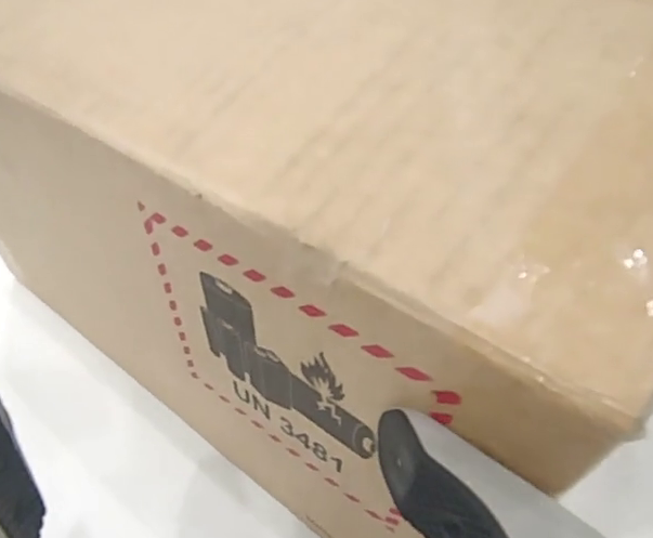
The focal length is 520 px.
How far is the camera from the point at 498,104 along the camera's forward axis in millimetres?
107

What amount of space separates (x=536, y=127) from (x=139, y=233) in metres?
0.093

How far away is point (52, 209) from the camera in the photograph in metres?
0.173

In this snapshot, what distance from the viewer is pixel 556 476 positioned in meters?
0.090

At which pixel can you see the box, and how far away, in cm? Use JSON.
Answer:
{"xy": [352, 140], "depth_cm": 10.6}

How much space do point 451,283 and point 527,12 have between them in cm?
6.7

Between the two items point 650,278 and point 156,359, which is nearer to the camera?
point 650,278

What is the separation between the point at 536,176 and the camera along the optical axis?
9.7cm

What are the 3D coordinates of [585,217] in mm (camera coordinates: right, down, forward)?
(41, -8, 92)

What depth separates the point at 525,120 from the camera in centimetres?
10.4

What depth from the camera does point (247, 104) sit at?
0.115 metres

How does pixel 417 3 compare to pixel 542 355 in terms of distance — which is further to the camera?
pixel 417 3

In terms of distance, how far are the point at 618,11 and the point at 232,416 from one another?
155 millimetres

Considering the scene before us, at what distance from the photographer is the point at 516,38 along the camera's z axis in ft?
0.382

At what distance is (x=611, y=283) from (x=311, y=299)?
49 mm

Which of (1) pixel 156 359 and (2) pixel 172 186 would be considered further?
(1) pixel 156 359

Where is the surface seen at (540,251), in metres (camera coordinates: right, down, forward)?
(0.033, -0.002, 0.089)

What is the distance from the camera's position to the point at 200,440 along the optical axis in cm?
24.3
